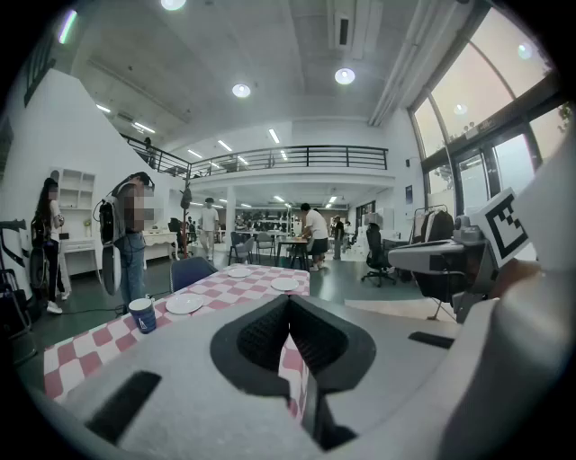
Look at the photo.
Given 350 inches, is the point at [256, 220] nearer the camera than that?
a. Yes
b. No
a
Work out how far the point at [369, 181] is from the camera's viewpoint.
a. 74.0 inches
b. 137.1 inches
b
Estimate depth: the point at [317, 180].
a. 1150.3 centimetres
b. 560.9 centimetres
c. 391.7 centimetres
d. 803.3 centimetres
c
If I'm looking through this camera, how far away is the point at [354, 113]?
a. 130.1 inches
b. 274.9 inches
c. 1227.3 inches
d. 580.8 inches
a
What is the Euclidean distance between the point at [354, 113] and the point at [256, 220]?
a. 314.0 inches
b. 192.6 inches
b
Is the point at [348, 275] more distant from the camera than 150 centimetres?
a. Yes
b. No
a
